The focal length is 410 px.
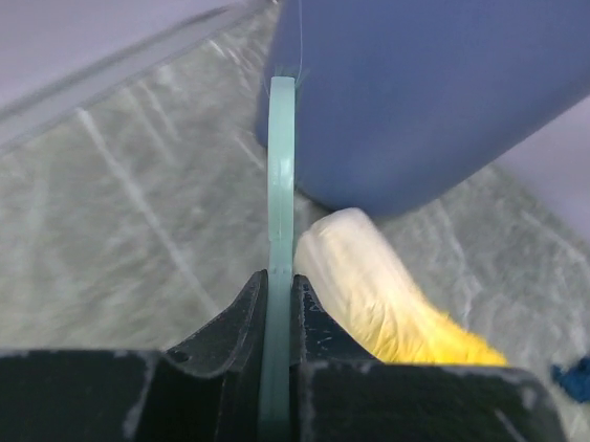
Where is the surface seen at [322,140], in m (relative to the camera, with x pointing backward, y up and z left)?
(-0.303, 0.059, -0.020)

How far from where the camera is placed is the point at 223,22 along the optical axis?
458 millimetres

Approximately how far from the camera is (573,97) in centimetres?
22.6

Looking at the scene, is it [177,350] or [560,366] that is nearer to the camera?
[177,350]

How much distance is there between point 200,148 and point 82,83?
11.6 cm

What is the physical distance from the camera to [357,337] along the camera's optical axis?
0.904 feet

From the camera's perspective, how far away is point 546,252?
47.5 centimetres

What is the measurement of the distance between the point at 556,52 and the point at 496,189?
328 mm

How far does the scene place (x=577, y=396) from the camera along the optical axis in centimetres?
38.4

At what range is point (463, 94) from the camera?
8.85 inches

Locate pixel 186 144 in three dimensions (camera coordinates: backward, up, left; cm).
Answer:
(-37.1, 6.9, 9.7)

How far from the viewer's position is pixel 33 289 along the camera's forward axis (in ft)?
0.907

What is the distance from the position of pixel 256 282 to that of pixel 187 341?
46 millimetres

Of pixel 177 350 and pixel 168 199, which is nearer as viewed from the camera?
pixel 177 350

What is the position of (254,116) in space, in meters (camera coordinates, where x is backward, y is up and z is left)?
(-0.412, 0.103, 0.040)

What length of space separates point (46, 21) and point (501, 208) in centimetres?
48.4

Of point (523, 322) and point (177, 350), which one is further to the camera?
point (523, 322)

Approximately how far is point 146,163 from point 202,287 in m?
0.117

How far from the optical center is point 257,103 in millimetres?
420

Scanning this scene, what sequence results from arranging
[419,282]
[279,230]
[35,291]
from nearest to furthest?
[279,230]
[35,291]
[419,282]

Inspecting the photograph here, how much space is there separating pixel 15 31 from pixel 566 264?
586 mm

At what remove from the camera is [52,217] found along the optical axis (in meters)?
0.302

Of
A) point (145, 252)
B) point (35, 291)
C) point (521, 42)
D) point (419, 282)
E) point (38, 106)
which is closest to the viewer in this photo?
point (521, 42)
